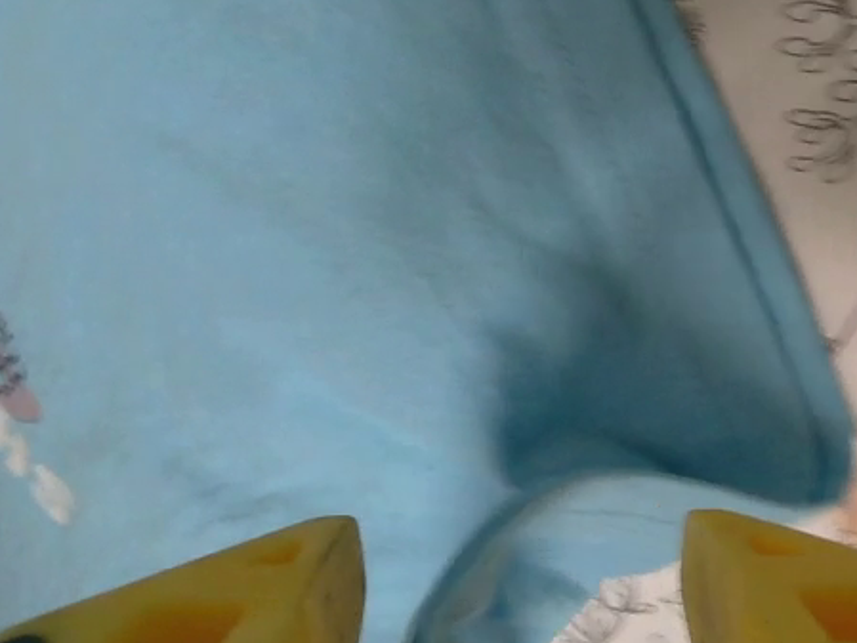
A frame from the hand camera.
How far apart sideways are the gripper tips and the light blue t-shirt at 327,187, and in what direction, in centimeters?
left: 4.6 cm
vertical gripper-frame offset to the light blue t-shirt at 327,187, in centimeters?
up: 1.0 cm
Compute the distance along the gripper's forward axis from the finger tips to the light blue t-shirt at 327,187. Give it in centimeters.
10.6 cm
